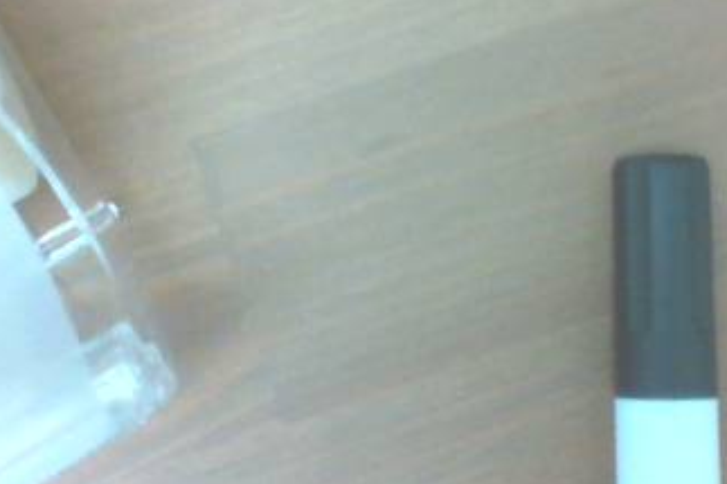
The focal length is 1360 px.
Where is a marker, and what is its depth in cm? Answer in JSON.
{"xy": [669, 462], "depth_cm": 19.1}
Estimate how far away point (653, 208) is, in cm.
19.7
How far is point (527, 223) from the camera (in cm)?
20.7
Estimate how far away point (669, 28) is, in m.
0.21
